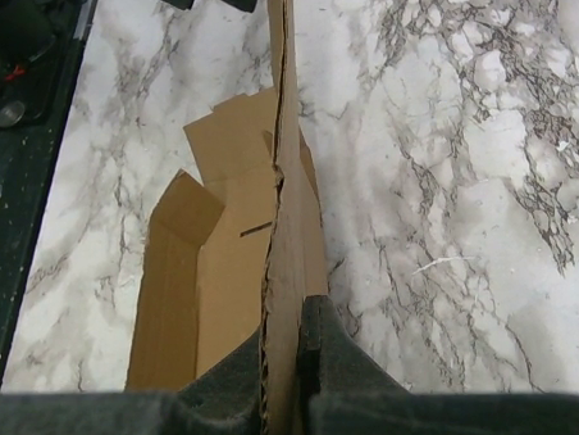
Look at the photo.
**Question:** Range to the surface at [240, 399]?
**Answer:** 7.4 cm

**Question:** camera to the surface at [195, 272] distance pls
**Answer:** 34.4 cm

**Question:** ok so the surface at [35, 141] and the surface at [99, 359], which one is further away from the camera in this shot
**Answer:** the surface at [35, 141]

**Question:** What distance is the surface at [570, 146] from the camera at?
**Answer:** 32.1 cm

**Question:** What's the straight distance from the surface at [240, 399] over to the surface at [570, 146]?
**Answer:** 32.2 cm

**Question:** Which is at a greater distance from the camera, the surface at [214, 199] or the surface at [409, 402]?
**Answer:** the surface at [214, 199]

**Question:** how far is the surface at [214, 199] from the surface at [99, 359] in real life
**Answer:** 13.3 cm

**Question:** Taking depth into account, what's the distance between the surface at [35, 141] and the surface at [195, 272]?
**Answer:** 23.3 cm

